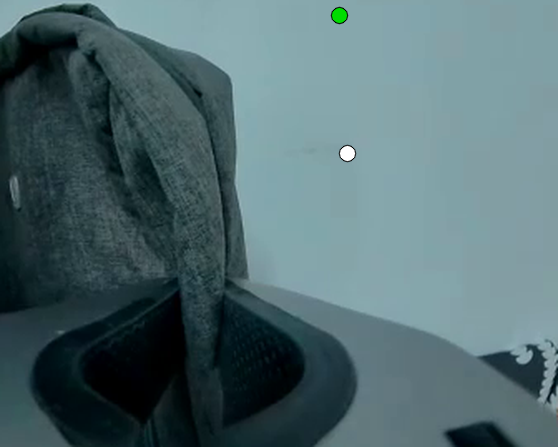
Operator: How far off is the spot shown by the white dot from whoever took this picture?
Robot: 36.3 cm
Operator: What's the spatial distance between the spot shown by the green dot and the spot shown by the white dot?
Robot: 20.6 cm
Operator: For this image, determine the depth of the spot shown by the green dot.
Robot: 30.2 cm
